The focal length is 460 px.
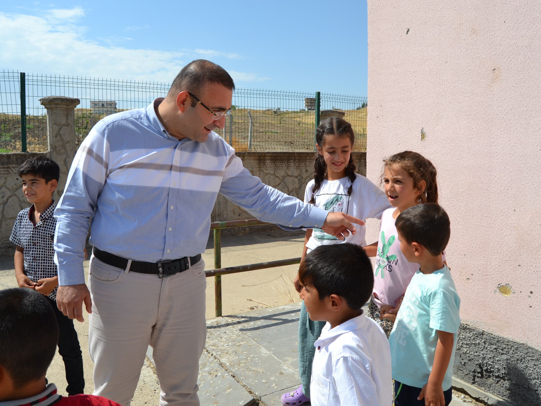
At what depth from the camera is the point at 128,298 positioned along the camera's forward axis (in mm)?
2036

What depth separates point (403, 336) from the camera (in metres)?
1.98

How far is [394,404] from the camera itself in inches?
82.8

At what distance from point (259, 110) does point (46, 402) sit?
8551mm

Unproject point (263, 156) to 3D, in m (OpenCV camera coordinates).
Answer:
(-0.15, -0.97, 9.55)

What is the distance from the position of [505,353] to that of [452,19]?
2062mm

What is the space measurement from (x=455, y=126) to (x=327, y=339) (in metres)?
1.94

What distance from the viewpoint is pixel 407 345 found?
1.96m

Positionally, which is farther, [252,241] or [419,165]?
[252,241]

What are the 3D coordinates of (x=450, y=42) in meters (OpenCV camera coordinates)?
(1.14, -1.02, 2.88)

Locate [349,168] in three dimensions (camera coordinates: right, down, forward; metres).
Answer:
(0.46, -0.20, 2.67)

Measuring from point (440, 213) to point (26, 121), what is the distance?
751cm

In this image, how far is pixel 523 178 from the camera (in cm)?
254

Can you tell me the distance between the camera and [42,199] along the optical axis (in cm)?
289

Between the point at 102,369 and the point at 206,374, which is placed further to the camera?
the point at 206,374

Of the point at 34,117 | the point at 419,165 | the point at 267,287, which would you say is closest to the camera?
the point at 419,165

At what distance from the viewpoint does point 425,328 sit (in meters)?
1.91

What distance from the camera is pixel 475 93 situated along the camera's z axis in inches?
109

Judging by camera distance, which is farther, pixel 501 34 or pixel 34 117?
pixel 34 117

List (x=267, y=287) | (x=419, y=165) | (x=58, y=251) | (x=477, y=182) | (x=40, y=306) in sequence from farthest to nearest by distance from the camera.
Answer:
(x=267, y=287) → (x=477, y=182) → (x=419, y=165) → (x=58, y=251) → (x=40, y=306)

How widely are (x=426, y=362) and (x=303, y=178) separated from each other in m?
8.24

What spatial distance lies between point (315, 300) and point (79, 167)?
117cm

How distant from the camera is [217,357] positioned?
10.9 feet
